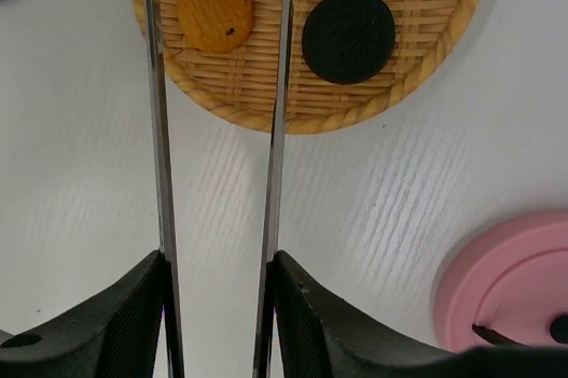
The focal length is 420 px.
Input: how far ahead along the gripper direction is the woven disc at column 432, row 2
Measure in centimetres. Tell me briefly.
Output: 12.5 cm from the fingertips.
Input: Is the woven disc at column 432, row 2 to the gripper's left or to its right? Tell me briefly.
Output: Right for the woven disc at column 432, row 2.
